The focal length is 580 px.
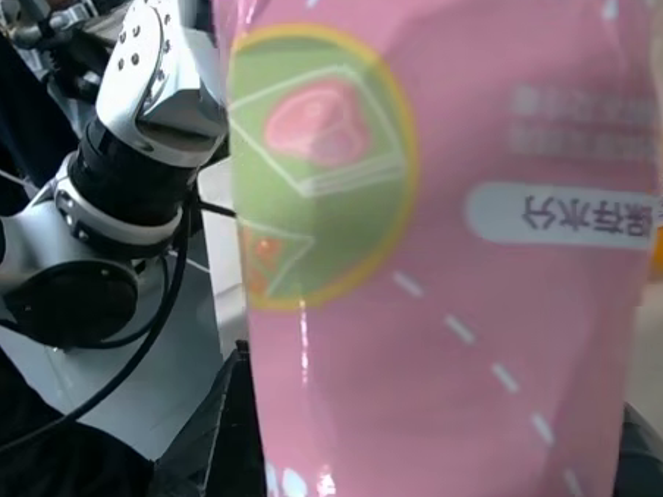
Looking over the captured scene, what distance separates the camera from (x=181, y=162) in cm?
27.3

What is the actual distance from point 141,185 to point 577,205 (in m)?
0.250

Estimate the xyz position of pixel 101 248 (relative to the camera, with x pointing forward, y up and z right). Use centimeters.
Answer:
(29.9, 0.0, -11.8)

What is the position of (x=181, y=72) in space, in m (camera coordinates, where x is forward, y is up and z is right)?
(0.235, 0.070, -0.060)

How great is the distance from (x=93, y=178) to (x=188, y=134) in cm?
5.5

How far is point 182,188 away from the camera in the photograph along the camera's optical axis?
0.292 meters

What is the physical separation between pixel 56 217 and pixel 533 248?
29.0 centimetres

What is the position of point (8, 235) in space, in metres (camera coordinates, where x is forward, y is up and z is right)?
(0.291, 0.007, -0.162)

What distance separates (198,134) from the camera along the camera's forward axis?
0.267 m

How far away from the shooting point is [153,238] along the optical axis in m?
0.305

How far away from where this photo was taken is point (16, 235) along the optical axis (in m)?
0.294

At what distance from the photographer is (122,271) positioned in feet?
1.011

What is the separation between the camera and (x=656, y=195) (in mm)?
59

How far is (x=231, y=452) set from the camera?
0.213 ft

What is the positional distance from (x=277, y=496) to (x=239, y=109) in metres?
0.040

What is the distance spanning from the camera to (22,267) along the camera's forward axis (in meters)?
0.290

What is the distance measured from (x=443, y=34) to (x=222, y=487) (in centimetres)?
5.2

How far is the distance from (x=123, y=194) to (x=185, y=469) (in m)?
0.238
